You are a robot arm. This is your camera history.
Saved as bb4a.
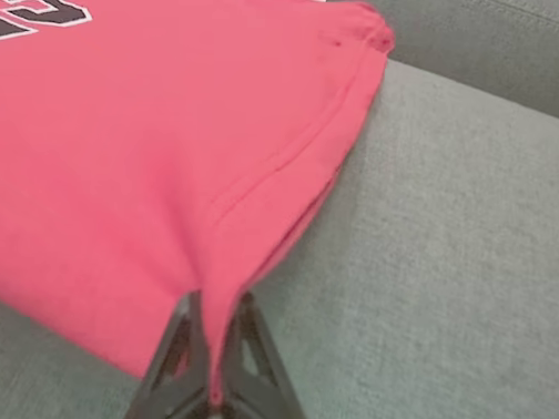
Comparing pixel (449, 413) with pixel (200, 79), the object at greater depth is pixel (200, 79).
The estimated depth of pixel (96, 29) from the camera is 22.7 centimetres.
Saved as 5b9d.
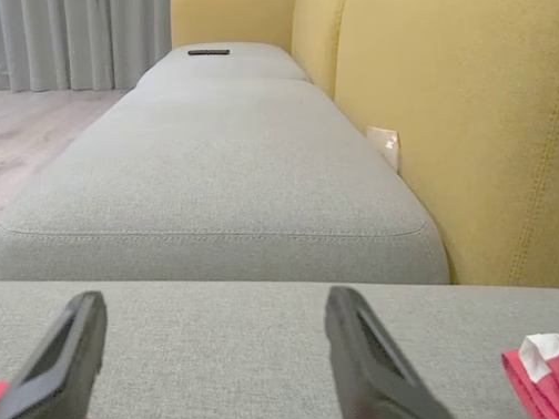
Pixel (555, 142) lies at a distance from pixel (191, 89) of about 91.4 centimetres.
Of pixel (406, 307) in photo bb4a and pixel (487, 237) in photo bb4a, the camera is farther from pixel (487, 237) in photo bb4a.
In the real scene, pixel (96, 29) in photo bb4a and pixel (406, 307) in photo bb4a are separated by 16.6 centimetres, point to point.
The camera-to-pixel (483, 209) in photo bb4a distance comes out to 24.5 centimetres.
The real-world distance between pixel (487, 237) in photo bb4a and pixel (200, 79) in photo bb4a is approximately 13.1 centimetres.
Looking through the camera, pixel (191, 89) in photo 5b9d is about 130.6 centimetres away.
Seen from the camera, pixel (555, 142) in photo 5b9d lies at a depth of 55.2 centimetres.
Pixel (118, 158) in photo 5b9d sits 75.8 centimetres from the camera.
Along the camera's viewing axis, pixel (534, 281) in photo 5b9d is 59.5 centimetres out.
